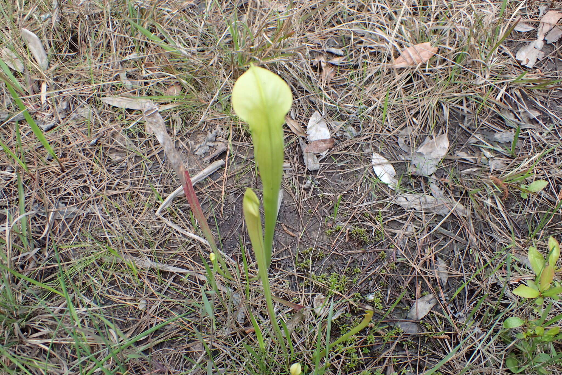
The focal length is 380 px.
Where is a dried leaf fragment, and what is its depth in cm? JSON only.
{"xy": [164, 138], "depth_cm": 40.7}
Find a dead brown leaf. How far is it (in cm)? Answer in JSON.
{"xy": [415, 55], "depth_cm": 64.1}
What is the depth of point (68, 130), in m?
0.61
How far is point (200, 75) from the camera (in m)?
0.63
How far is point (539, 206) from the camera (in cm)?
55.6
